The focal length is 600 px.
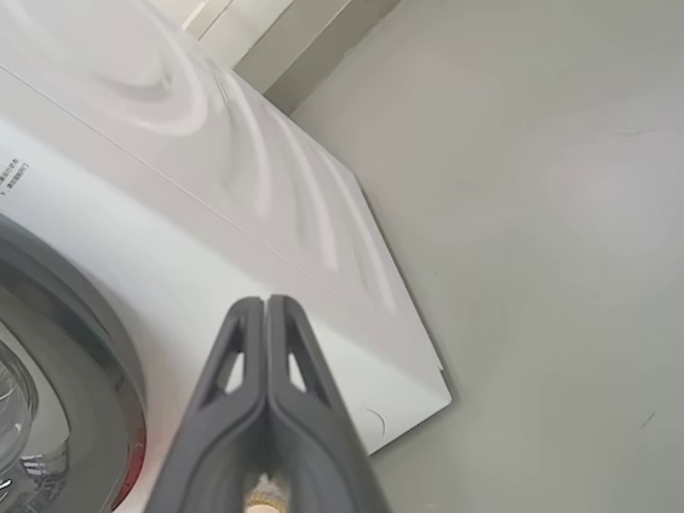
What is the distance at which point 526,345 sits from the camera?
0.612 meters

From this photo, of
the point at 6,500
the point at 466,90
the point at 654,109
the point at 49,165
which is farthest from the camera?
the point at 466,90

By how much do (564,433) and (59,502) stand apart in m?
0.459

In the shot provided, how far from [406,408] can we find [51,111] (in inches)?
16.23

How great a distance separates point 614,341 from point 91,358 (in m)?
0.441

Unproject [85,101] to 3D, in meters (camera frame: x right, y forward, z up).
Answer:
(-0.186, 0.411, 0.114)

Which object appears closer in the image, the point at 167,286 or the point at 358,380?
the point at 167,286

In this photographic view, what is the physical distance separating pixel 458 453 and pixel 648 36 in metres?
0.502

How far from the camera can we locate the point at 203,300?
441 mm

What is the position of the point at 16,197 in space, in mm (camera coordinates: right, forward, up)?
(-209, 356, 38)

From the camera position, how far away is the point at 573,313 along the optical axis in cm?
59.8

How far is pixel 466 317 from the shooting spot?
0.678 meters

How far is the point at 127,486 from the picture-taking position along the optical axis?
0.510 metres

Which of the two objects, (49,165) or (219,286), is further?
(219,286)

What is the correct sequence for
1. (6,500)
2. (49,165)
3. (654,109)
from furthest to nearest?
1. (654,109)
2. (6,500)
3. (49,165)

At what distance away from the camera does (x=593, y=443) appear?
1.712 feet

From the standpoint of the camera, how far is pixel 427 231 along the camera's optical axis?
792 mm

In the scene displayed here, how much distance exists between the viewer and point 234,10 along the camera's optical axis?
51.79 inches

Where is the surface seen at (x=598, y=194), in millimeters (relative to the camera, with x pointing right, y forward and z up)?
(257, 651, 63)

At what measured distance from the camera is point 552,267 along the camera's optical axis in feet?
2.096

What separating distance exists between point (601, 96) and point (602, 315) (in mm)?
275

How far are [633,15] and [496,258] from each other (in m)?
0.331

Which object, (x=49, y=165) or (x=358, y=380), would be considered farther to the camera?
(x=358, y=380)
